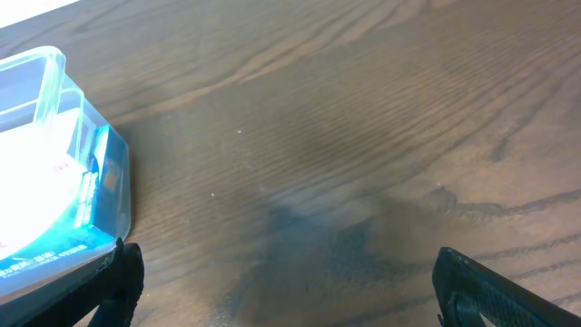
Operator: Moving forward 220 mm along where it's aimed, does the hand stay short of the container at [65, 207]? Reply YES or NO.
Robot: NO.
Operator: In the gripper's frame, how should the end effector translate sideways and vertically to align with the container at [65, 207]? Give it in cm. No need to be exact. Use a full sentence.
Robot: It's 16 cm left and 5 cm down in the gripper's frame.
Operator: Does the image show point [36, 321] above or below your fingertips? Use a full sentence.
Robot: Point [36, 321] appears below the fingertips in the image.
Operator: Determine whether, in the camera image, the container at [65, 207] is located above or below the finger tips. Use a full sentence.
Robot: In the camera image, the container at [65, 207] is above the finger tips.
